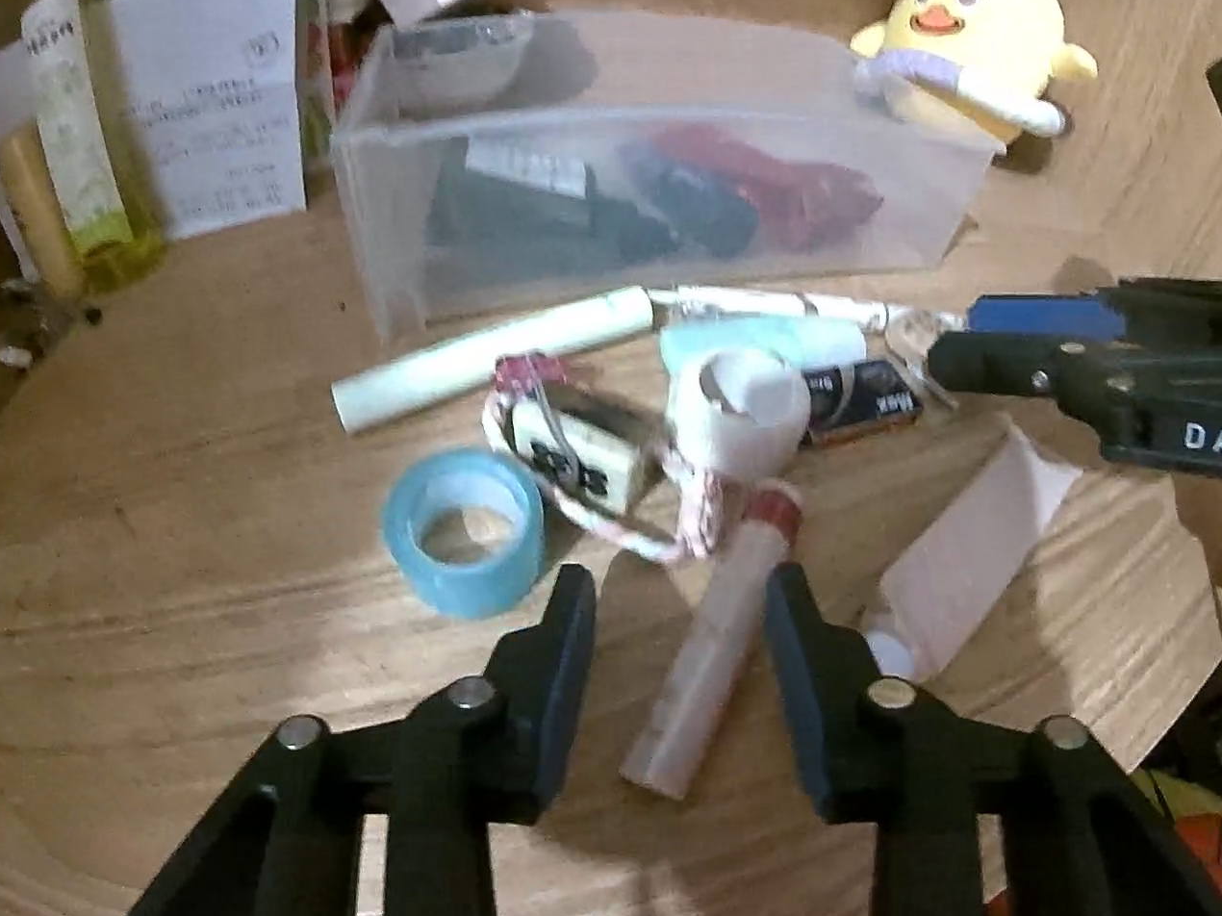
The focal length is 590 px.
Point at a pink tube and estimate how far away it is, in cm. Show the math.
Position in the image: (718, 648)
Edges: (690, 627), (750, 651)
Apparent size = √((750 − 690)² + (651 − 627)²) = 65 px
True size ≈ 1.4 cm
Depth = focal length × true size ÷ apparent size = 590 × 1.4 ÷ 65 = 12.7 cm
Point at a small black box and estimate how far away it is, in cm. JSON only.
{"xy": [862, 406], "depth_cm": 18.8}
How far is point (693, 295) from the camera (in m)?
0.212
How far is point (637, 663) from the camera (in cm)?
13.3
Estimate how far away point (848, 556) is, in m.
0.160
